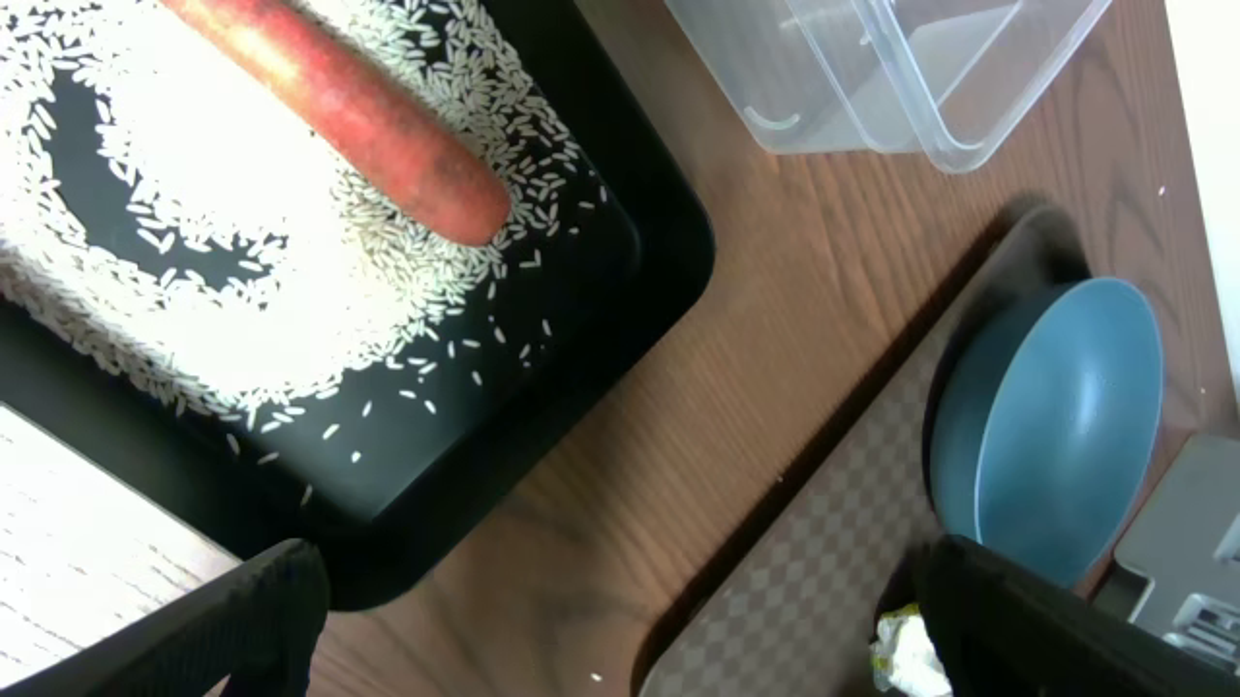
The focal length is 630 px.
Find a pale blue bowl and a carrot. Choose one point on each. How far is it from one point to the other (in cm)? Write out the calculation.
Pale blue bowl: at (1053, 395), depth ≈ 42.5 cm
Carrot: at (390, 136), depth ≈ 18.8 cm
Offset across the image ≈ 37.4 cm
Depth offset = 42.5 - 18.8 = 23.7 cm
Total distance = √(offset across the image² + depth offset²) = √(37.4² + 23.7²) = 44.3 cm
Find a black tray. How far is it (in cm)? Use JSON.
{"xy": [390, 512], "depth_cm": 23.2}
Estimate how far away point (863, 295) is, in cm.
33.7
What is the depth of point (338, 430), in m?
0.22
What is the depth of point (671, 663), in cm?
31.2
